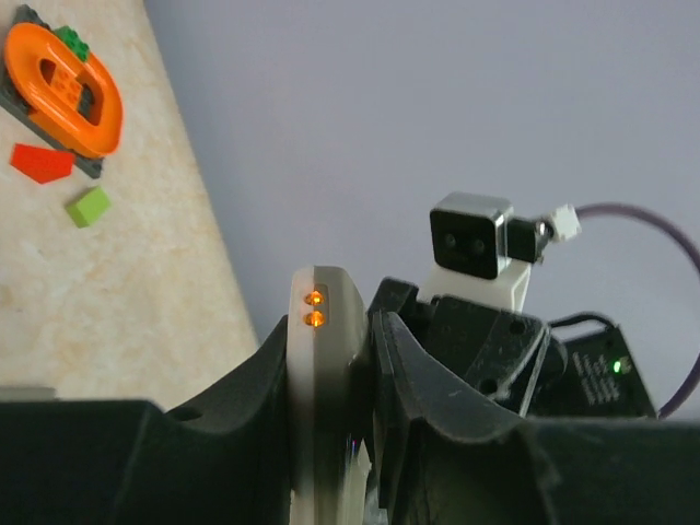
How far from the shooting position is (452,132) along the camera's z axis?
30.18 inches

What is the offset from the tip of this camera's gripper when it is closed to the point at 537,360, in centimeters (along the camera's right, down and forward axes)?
(9.2, 2.8, 7.8)

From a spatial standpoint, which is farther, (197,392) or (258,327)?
(258,327)

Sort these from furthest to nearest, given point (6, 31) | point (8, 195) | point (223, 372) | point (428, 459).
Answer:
1. point (223, 372)
2. point (6, 31)
3. point (8, 195)
4. point (428, 459)

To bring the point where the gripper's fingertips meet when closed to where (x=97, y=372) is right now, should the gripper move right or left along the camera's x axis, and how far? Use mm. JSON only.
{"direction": "left", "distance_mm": 243}

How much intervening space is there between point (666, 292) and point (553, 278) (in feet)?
0.592

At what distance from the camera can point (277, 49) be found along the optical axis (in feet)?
2.532

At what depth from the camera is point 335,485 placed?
0.362 feet

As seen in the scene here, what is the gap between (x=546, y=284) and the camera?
2.642 feet

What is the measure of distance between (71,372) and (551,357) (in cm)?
40.1

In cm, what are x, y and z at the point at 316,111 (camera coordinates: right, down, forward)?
(-5.6, -25.2, 78.7)

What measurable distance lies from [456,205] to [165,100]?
60.8cm

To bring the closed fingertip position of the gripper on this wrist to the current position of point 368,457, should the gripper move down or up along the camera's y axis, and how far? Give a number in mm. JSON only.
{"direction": "down", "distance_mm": 33}

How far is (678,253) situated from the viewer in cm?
76.4

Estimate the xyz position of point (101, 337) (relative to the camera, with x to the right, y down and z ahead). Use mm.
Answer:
(-251, 75, 469)

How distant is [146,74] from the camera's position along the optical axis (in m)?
0.677

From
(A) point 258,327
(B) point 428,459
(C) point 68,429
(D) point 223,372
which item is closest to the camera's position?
(C) point 68,429

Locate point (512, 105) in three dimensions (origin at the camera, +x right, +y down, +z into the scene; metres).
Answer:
(0.255, -0.247, 0.744)

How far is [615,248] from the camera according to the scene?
77.5 centimetres

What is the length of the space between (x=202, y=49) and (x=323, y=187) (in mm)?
306

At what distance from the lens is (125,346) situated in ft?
1.638

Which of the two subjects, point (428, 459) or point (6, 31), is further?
point (6, 31)

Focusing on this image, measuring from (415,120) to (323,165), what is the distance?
0.555 feet

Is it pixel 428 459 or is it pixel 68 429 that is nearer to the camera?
pixel 68 429

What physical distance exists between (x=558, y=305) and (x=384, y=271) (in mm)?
302

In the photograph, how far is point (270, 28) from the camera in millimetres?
765

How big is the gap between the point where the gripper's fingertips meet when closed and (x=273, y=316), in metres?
0.754
